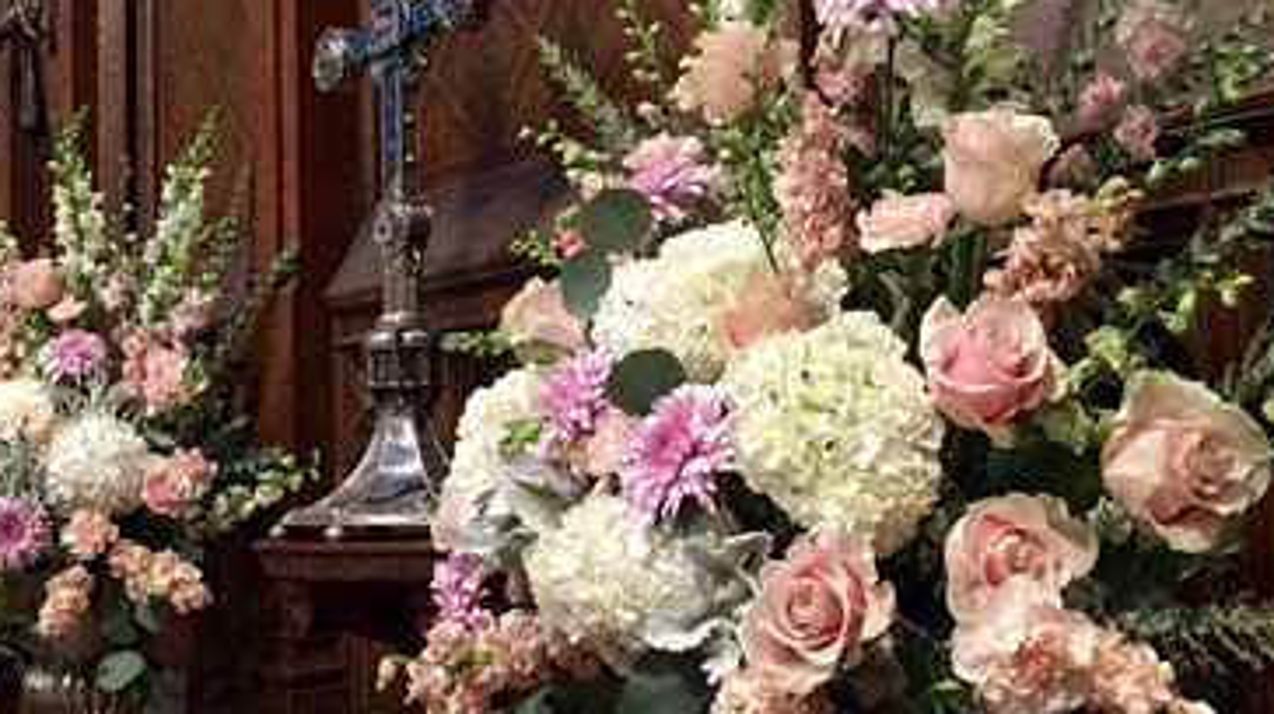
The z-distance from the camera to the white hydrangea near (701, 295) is 5.3 ft.
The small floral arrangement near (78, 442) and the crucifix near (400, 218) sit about 1.5 ft from each other.
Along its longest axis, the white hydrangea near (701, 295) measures 0.6 ft.
